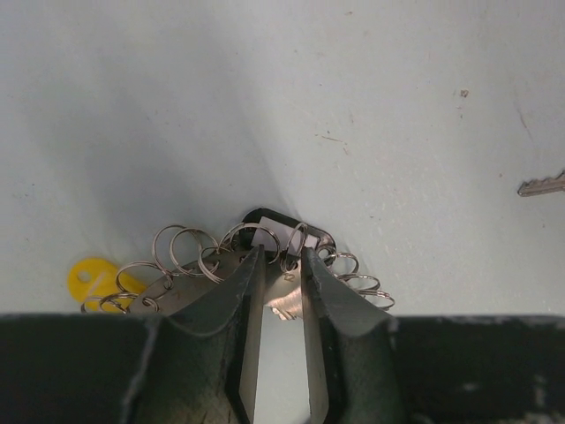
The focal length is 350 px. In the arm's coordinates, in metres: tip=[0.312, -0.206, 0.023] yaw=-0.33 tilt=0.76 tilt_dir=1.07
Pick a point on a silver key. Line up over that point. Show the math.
Silver key: pixel (534, 187)
Going straight down, the gripper lands at: (278, 250)
Offset right in the picture ≈ 0.139 m
Offset up in the picture ≈ 0.025 m
Picture right, in the arm's axes = (cos(yaw), sin(yaw)) = (cos(-0.33), sin(-0.33)) = (0.946, -0.324)
Picture up, in the arm's axes = (-sin(yaw), cos(yaw)) = (0.324, 0.946)
Move = offset right × picture right + offset up × picture up = 0.139 × (0.946, -0.324) + 0.025 × (0.324, 0.946) = (0.140, -0.021) m
Target = tip + move = (0.312, -0.206) + (0.140, -0.021) = (0.452, -0.227) m
Length of the move = √(0.140² + (-0.021)²) = 0.142 m
Lined up before the move (within 0.02 m)? 0.142 ≥ 0.02, so no
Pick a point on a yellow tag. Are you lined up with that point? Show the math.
Yellow tag: pixel (91, 277)
Going straight down, the gripper lands at: (278, 250)
Offset right in the picture ≈ -0.083 m
Offset up in the picture ≈ -0.010 m
Picture right, in the arm's axes = (cos(yaw), sin(yaw)) = (cos(-0.33), sin(-0.33)) = (0.946, -0.324)
Picture up, in the arm's axes = (-sin(yaw), cos(yaw)) = (0.324, 0.946)
Move = offset right × picture right + offset up × picture up = -0.083 × (0.946, -0.324) + (-0.010) × (0.324, 0.946) = (-0.082, 0.017) m
Target = tip + move = (0.312, -0.206) + (-0.082, 0.017) = (0.230, -0.189) m
Length of the move = √((-0.082)² + 0.017²) = 0.084 m
Lined up (within 0.02 m)? 0.084 ≥ 0.02, so no
